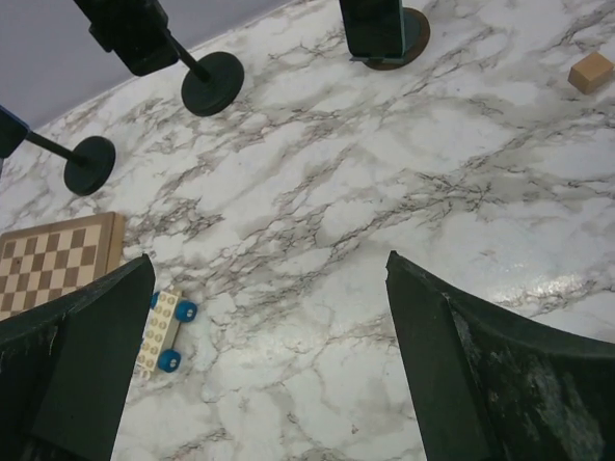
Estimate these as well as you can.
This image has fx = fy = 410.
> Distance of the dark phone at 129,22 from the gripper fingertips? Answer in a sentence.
The distance from the fingertips to the dark phone at 129,22 is 44.9cm.
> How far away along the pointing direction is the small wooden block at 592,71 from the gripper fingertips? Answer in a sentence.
Projected onto the approach axis, the distance from the fingertips to the small wooden block at 592,71 comes to 27.6cm.
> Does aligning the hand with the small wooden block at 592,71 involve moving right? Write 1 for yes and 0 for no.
1
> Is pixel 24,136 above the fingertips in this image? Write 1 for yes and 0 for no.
1.
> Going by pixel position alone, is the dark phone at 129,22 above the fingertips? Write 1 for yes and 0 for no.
1.
